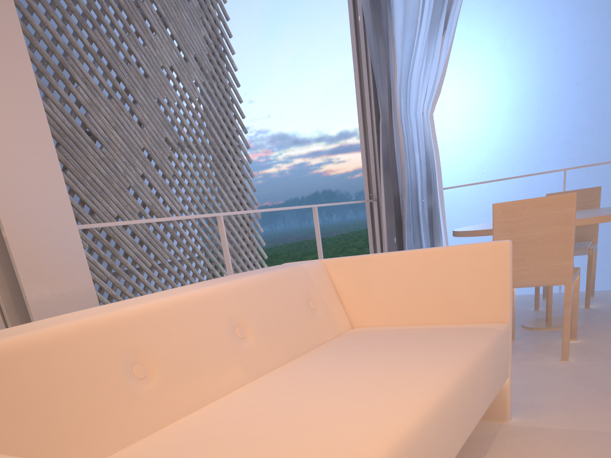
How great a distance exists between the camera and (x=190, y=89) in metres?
4.48

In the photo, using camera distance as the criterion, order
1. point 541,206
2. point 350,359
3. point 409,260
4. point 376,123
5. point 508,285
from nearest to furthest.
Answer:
1. point 350,359
2. point 508,285
3. point 409,260
4. point 541,206
5. point 376,123

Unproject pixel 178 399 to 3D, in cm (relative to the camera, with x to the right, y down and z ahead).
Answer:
(-18, 22, 70)

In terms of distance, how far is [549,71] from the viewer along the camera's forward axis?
809 centimetres

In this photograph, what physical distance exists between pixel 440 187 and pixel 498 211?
3.53 ft

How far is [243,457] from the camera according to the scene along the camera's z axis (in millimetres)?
490

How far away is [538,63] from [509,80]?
38 centimetres

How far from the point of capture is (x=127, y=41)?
392 centimetres

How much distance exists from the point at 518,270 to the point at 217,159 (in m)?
3.48

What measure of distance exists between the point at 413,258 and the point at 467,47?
811 cm

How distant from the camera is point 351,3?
2.66m

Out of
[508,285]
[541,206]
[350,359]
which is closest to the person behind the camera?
[350,359]

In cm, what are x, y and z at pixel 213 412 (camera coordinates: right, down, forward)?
(-12, 23, 66)

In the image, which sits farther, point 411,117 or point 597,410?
point 411,117

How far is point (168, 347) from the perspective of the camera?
0.74 metres

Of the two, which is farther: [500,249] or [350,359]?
[500,249]

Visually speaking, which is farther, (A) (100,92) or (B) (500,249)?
(A) (100,92)

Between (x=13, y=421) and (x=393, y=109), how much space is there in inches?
89.8

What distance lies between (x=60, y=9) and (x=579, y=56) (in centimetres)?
655

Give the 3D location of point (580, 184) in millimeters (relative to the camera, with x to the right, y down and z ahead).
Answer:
(3712, -552, 7870)

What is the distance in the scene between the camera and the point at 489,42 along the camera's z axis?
8455 millimetres

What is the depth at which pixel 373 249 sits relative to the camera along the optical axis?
8.73 feet

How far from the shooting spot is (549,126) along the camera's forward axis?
26.5 ft
